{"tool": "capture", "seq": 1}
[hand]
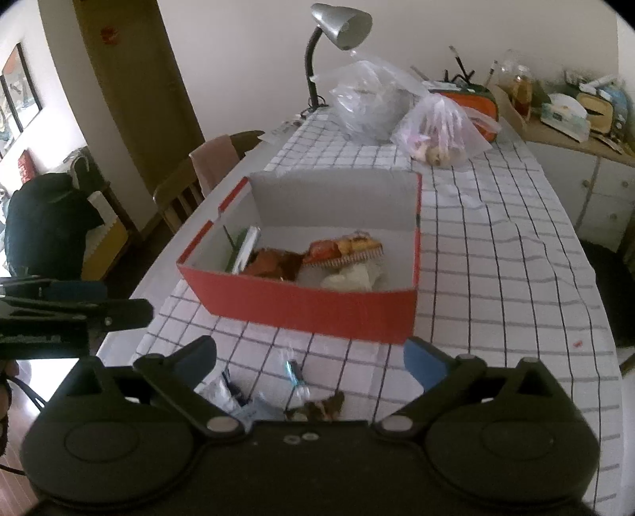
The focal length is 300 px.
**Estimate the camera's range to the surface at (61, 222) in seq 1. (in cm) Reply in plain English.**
Estimated at 122.7 centimetres.

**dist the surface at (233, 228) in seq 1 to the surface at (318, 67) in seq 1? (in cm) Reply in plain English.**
I get 85.3 centimetres.

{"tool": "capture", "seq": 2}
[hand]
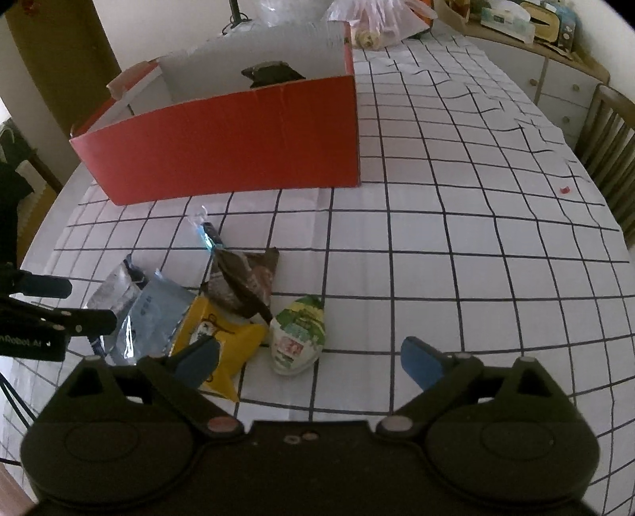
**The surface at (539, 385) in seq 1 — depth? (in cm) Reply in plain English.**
Looks like 6.5 centimetres.

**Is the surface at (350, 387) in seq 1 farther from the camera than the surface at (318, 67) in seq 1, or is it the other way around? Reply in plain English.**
The surface at (318, 67) in seq 1 is further.

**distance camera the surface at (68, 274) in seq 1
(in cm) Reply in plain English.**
Estimated at 124.1 centimetres.

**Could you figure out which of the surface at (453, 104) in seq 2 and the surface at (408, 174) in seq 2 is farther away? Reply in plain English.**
I'd go with the surface at (453, 104) in seq 2.

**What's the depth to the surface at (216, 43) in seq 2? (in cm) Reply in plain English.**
Somewhere near 29.9 centimetres.

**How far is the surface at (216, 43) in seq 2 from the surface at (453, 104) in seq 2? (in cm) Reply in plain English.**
~33.6 centimetres

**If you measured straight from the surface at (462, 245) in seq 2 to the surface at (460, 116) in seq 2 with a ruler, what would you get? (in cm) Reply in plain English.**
21.5 centimetres

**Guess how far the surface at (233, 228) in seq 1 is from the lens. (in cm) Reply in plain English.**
Its depth is about 45.0 centimetres.

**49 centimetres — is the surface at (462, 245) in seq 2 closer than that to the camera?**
Yes.

